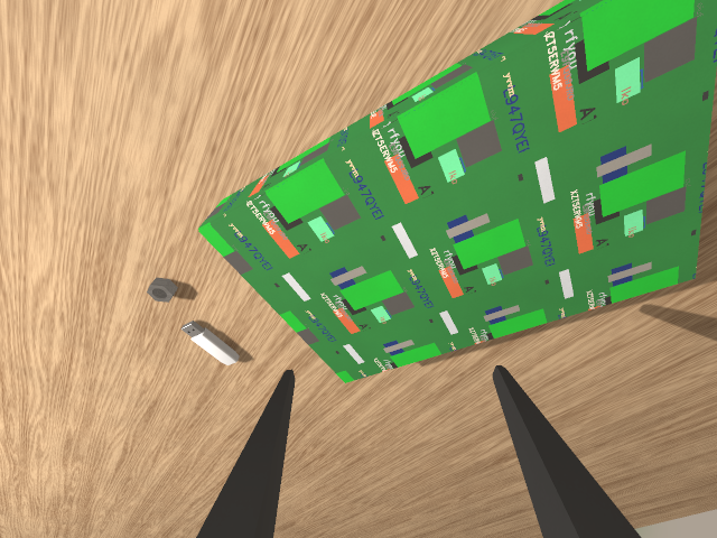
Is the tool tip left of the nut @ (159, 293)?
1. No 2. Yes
1. No
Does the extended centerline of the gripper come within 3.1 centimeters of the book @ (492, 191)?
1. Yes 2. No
2. No
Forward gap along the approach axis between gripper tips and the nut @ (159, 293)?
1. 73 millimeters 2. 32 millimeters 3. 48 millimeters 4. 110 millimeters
4. 110 millimeters
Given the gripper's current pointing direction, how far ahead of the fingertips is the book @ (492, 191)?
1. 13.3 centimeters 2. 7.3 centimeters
2. 7.3 centimeters
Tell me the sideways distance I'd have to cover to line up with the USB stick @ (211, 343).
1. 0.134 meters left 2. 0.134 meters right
1. 0.134 meters left
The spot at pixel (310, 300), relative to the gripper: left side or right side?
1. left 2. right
1. left
